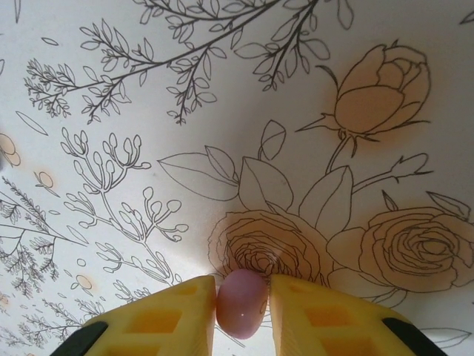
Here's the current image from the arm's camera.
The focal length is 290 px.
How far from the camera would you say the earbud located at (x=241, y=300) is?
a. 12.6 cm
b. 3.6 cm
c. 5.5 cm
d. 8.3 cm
d
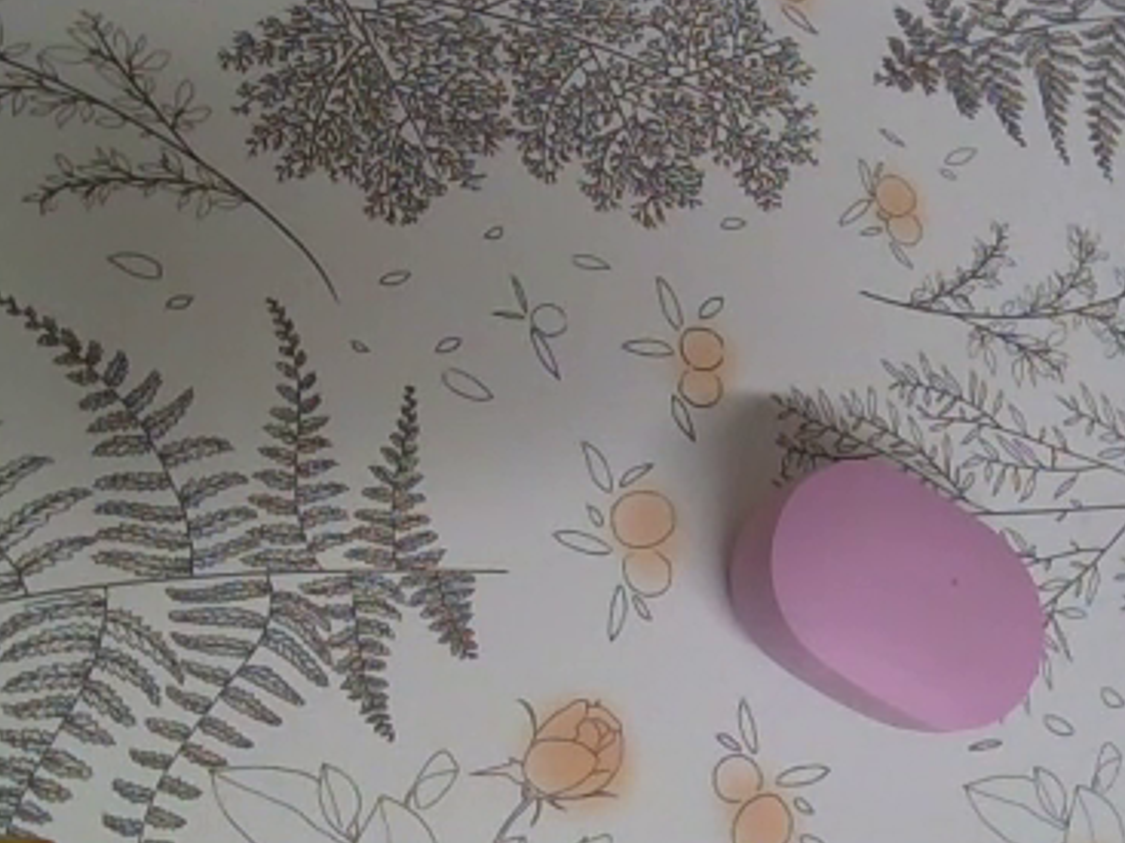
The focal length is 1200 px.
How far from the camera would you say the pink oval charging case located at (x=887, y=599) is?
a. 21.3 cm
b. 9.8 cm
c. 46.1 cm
a
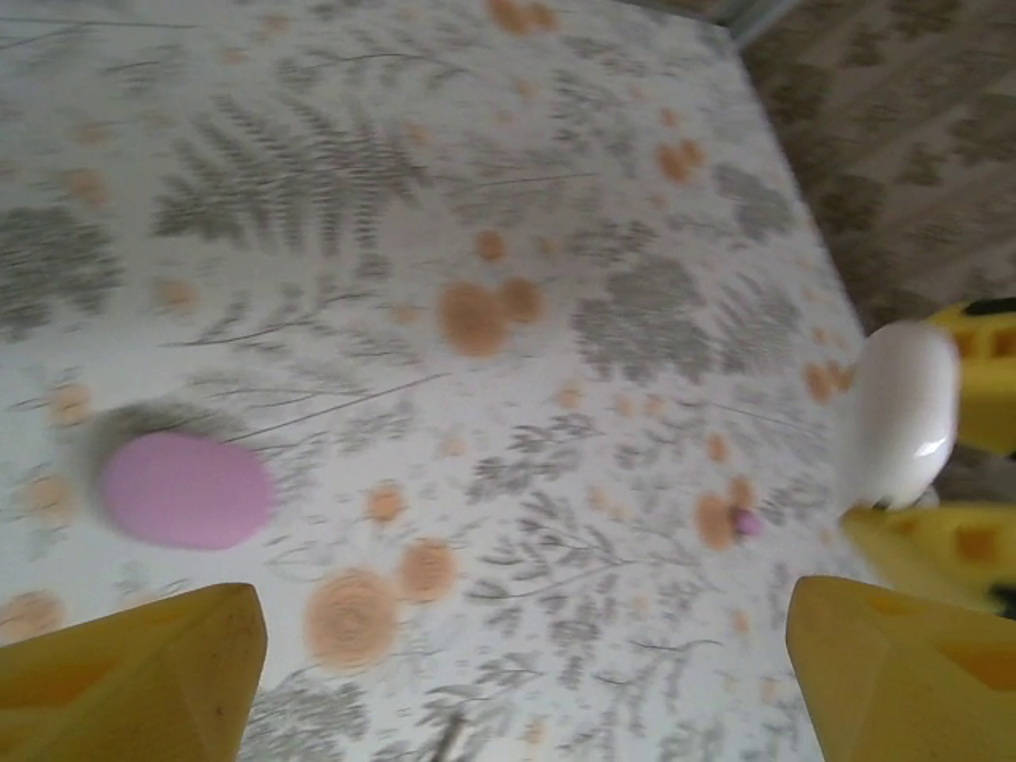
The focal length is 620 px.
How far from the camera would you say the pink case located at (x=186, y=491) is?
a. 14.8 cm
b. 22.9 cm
b
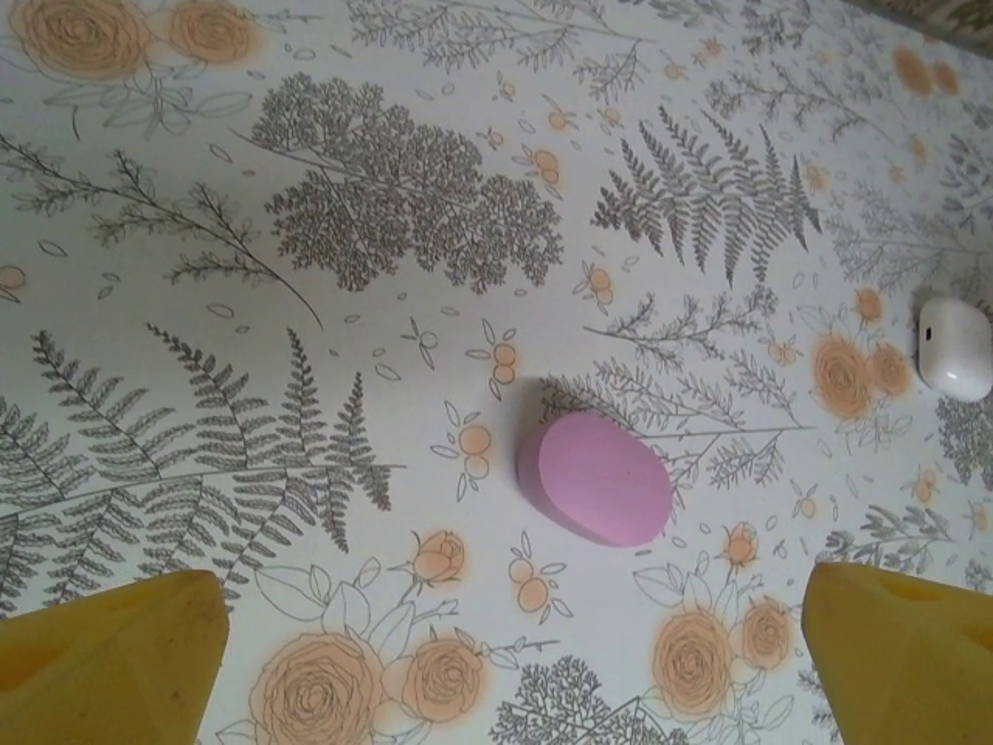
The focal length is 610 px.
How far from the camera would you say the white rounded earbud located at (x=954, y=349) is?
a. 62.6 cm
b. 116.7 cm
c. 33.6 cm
c
